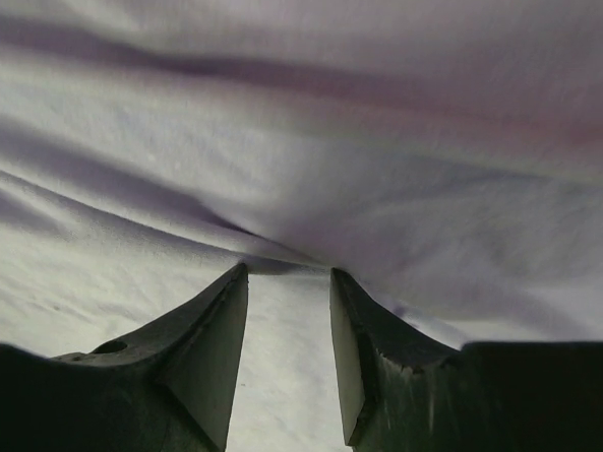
Depth check: which is nearer the camera, the point at (536,106) or the point at (269,299)? Return JSON. -> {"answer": "point at (536,106)"}
Based on this photo, what's the distance between the point at (276,171) and the point at (269,299)? Give it in metres. A rough figure will do. Return JSON. -> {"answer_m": 0.06}
What's the camera depth reading for the point at (252,370)? Give it in metres. A rough figure will do. Return JSON. -> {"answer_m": 0.21}
Estimate depth: the point at (207,228). Give it in metres. A rough figure will do. Return JSON. -> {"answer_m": 0.14}
In this image, is the point at (166,68) over 0.2 m away from the camera? Return JSON. -> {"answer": false}
Is the point at (276,171) or is the point at (516,127) the farther one from the camera? Return JSON. -> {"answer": "point at (276,171)"}
